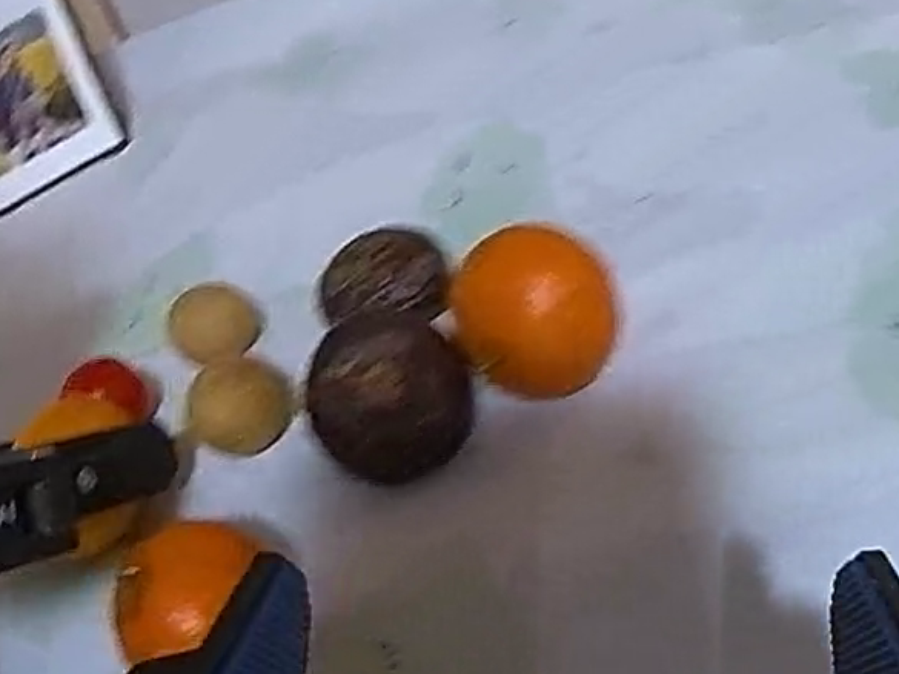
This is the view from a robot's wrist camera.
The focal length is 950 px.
If the red tomato at pixel [114, 372] and the orange fruit at pixel [534, 297] traded places in a tray, with the orange fruit at pixel [534, 297] moving to where the red tomato at pixel [114, 372] is, which way in the image would the orange fruit at pixel [534, 297] move, left or right?

left

To push the orange fruit at pixel [534, 297] closer to the red tomato at pixel [114, 372], which way in the camera image should the gripper shove it, right or left?

left

